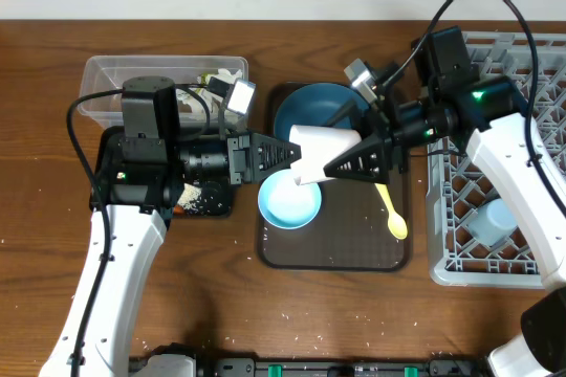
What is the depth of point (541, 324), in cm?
46.1
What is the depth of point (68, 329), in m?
0.423
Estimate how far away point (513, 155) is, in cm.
48.0
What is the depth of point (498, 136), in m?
0.489
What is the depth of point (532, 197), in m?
0.459
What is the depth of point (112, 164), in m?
0.524
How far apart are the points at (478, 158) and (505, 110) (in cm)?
5.7
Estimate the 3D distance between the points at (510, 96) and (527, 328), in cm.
24.3
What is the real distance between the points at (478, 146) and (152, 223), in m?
0.348
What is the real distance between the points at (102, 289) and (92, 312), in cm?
2.2
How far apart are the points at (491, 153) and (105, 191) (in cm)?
40.1
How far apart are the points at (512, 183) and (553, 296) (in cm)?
11.6
